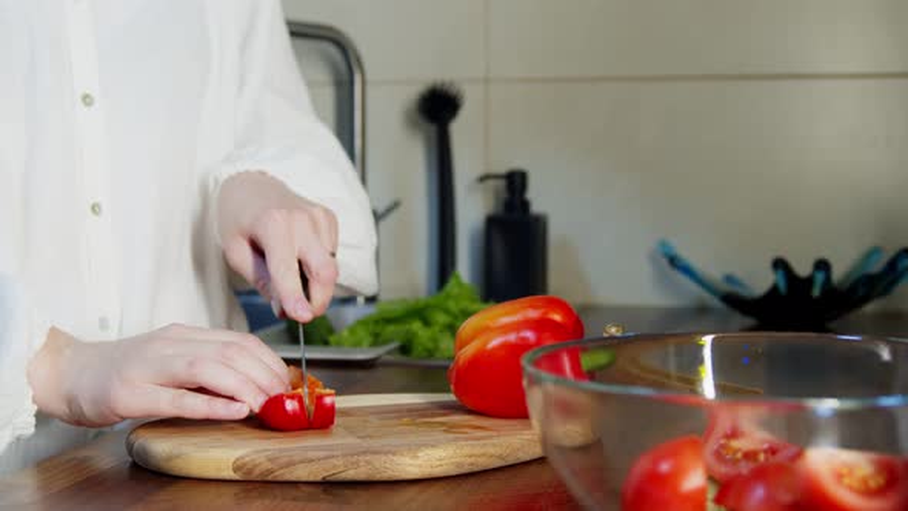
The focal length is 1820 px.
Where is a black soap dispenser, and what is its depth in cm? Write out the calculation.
Position in the image: (514, 243)
Edges: (514, 170), (514, 297)
Apparent span = 297 − 170 = 127 px
Real span ≈ 16.0 cm
Depth = focal length × real span ÷ apparent span = 1820 × 16.0 ÷ 127 = 229.3 cm
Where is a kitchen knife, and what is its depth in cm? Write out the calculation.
Position in the image: (303, 348)
Edges: (300, 265), (308, 419)
Apparent span = √((308 − 300)² + (419 − 265)²) = 154 px
Real span ≈ 12.2 cm
Depth = focal length × real span ÷ apparent span = 1820 × 12.2 ÷ 154 = 144.2 cm
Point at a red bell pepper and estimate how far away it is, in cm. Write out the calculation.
Position in the image: (504, 353)
Edges: (454, 394), (570, 307)
Apparent span = √((570 − 454)² + (394 − 307)²) = 145 px
Real span ≈ 10.8 cm
Depth = focal length × real span ÷ apparent span = 1820 × 10.8 ÷ 145 = 135.6 cm
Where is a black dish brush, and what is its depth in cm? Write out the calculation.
Position in the image: (442, 119)
Edges: (440, 83), (447, 280)
Apparent span = √((447 − 440)² + (280 − 83)²) = 197 px
Real span ≈ 25.1 cm
Depth = focal length × real span ÷ apparent span = 1820 × 25.1 ÷ 197 = 231.9 cm
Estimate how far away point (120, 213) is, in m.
1.633
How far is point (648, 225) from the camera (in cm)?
233.1
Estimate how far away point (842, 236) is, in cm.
228.7
